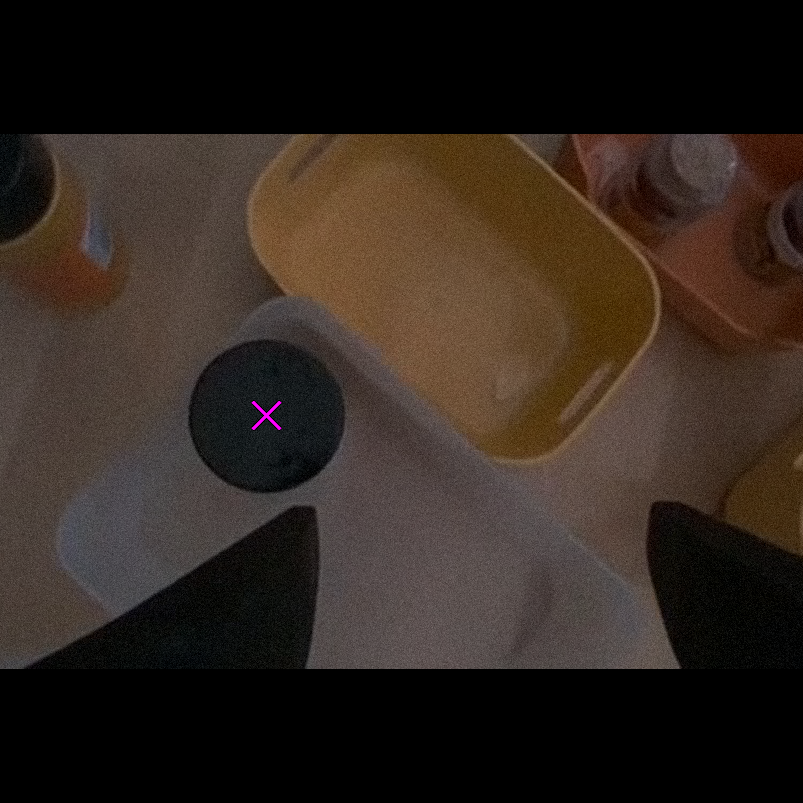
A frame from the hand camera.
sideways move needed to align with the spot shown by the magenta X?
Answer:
Left 5.3 centimeters
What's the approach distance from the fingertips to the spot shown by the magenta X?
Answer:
About 9.4 centimeters
